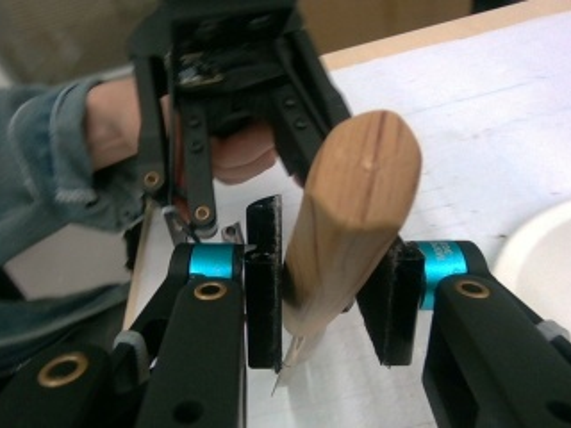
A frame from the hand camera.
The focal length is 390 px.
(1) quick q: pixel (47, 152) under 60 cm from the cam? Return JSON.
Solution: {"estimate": true}
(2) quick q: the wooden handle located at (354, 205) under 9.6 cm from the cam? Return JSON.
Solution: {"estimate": true}
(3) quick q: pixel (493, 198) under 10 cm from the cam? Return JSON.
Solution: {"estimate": false}
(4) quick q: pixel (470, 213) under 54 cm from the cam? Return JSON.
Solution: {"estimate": true}
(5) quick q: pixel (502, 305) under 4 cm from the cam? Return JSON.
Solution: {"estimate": false}
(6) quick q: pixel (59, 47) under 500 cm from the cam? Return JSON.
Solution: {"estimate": true}
